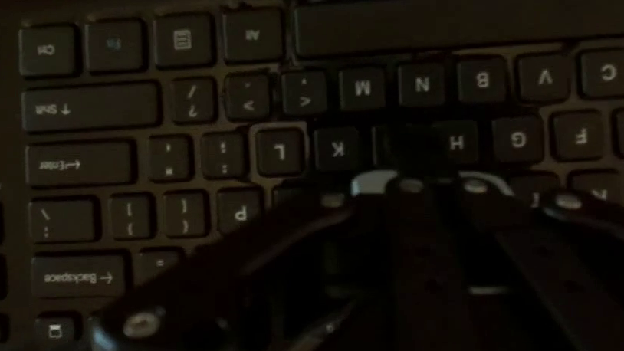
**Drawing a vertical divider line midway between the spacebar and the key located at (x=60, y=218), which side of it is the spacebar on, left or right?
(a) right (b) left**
a

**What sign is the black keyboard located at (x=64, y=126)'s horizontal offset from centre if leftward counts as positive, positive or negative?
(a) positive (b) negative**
a

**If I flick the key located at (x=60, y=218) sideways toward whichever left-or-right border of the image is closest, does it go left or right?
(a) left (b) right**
a

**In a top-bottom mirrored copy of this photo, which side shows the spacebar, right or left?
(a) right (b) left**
a

